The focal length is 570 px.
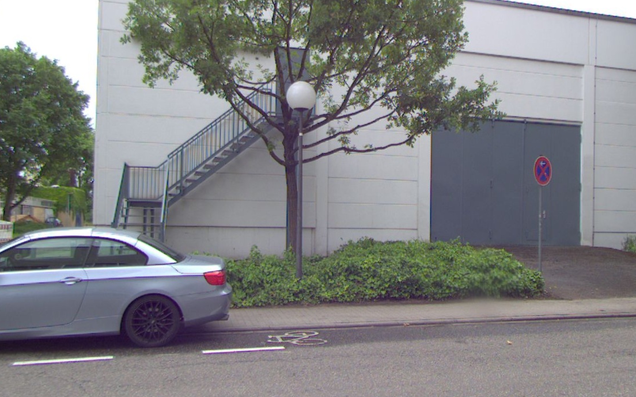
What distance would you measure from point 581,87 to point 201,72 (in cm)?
1479

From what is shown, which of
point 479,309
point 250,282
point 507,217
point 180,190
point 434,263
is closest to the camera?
point 479,309

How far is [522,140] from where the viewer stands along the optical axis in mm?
19381

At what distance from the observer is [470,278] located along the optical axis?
1102cm

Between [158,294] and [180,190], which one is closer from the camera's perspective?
[158,294]

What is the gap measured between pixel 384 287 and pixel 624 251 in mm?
10382

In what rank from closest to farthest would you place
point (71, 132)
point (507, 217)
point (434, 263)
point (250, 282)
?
point (250, 282) < point (434, 263) < point (507, 217) < point (71, 132)

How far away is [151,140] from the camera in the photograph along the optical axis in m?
16.3

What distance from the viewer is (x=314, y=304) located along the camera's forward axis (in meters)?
9.93

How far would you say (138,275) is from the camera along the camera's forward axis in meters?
7.03

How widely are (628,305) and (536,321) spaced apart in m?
2.64

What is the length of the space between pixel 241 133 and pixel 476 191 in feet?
26.5

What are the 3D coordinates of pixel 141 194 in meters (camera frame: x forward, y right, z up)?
(16.04, -4.92, 0.09)

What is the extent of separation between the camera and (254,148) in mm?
16962

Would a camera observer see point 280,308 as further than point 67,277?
Yes

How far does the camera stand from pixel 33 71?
42.0 meters

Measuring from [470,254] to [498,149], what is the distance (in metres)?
8.61

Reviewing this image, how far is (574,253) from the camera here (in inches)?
644

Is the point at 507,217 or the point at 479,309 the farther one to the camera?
the point at 507,217

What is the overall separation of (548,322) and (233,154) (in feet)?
35.0

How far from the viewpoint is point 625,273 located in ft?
44.7

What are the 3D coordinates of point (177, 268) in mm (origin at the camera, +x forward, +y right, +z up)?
(7181, -1756, -846)

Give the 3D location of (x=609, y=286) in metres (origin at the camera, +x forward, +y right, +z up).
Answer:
(12.11, 6.37, -1.85)
